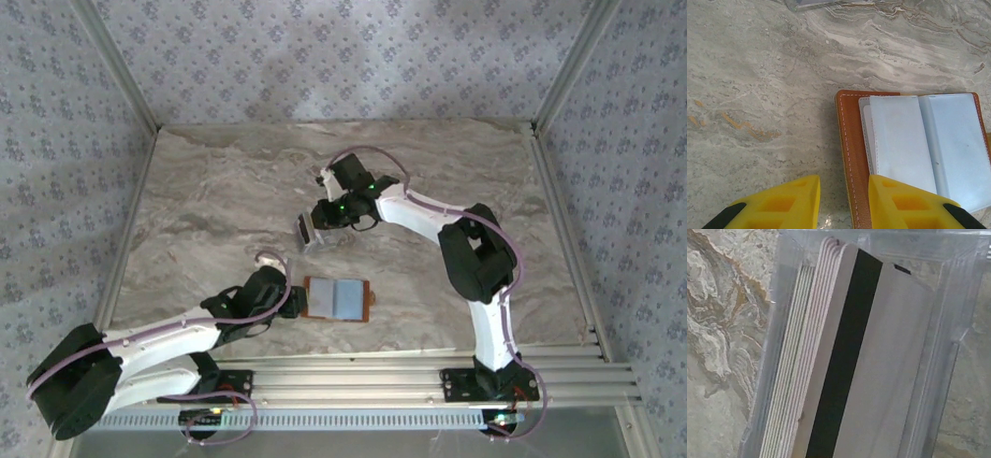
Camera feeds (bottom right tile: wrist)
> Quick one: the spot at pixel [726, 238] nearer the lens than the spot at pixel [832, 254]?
No.
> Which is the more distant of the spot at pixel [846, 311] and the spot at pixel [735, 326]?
The spot at pixel [735, 326].
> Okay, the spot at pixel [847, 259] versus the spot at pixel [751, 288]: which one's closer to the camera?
The spot at pixel [847, 259].
